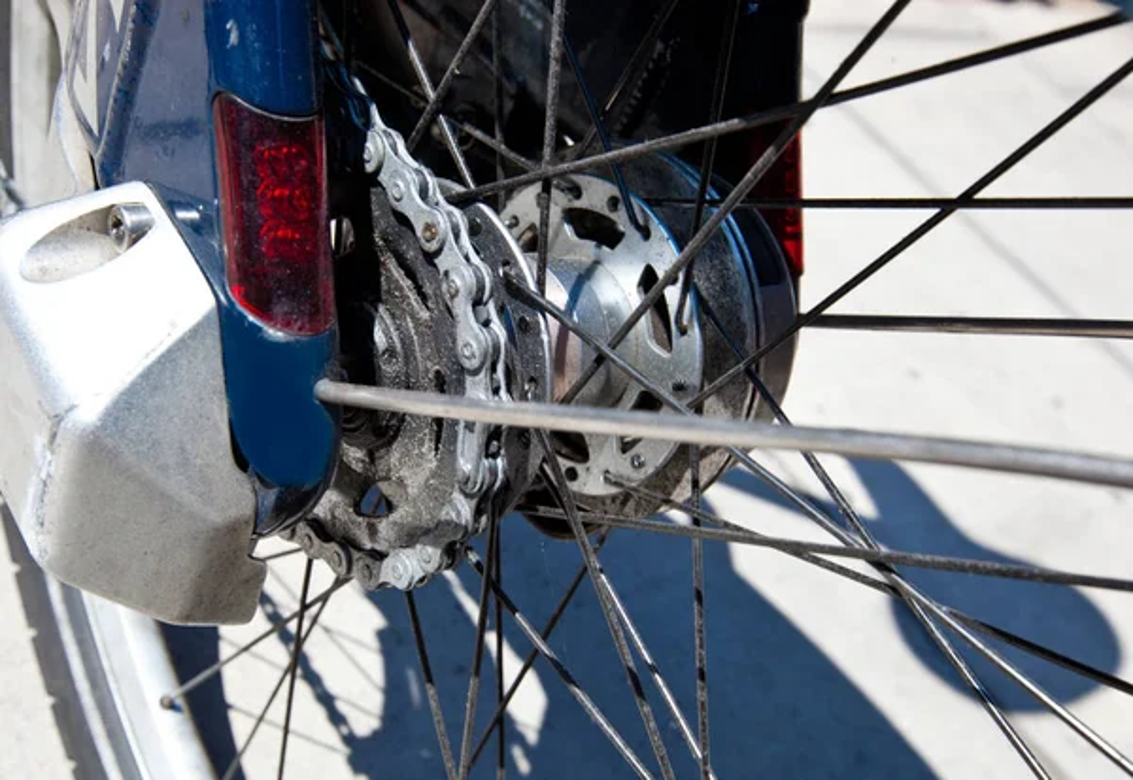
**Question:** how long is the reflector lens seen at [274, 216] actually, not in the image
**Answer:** 1.8 in

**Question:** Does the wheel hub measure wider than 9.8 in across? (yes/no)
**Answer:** no

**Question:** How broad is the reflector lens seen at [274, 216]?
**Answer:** 0.8 in

